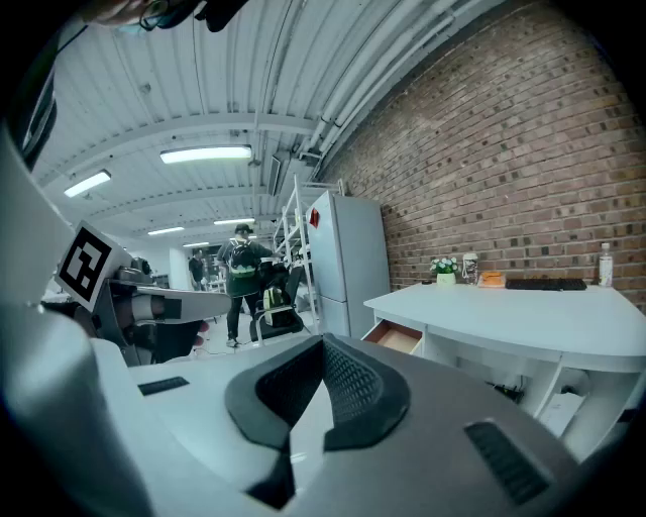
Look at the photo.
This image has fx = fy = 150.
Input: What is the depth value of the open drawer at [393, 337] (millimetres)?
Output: 754 mm
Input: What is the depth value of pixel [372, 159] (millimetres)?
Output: 1336 mm
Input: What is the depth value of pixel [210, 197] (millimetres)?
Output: 2694 mm
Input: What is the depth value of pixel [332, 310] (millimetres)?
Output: 1231 mm
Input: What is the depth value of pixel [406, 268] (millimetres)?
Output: 1192 mm
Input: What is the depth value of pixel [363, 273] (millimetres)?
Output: 1176 mm
